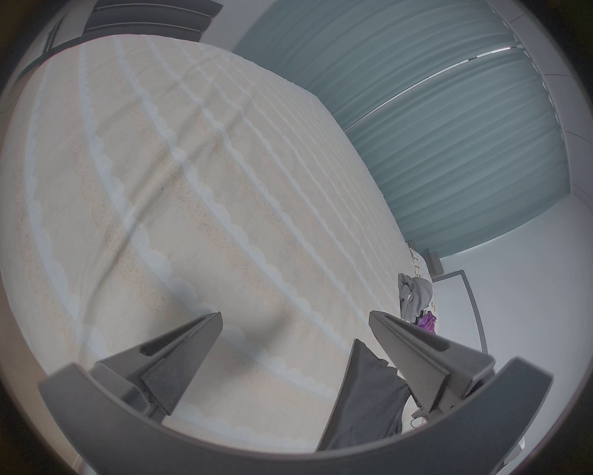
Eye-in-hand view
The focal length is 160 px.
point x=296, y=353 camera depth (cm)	16
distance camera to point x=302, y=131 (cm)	40
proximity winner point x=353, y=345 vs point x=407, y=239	point x=353, y=345
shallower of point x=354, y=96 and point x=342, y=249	point x=342, y=249
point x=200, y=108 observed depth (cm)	17
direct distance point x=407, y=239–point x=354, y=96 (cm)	149
